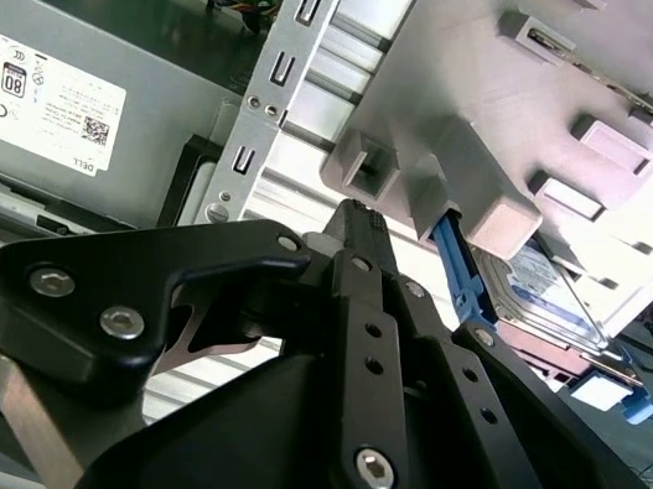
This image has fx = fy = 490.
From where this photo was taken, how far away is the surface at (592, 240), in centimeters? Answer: It's about 39.4cm away.
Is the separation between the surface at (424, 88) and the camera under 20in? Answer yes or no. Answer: yes
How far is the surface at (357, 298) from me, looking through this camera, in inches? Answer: Approximately 4.1in.
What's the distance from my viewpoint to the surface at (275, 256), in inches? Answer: It's roughly 4.2in from the lens.
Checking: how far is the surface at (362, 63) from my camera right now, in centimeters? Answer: Close to 33.5cm.
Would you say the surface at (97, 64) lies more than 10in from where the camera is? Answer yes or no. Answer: no
